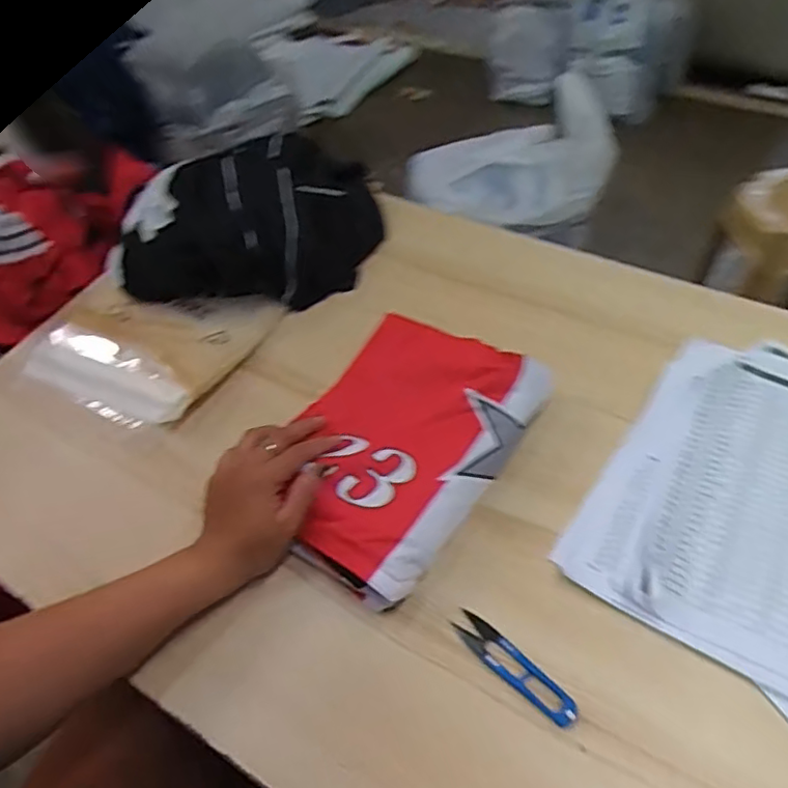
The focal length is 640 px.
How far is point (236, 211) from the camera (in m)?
0.654
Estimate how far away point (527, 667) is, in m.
0.446
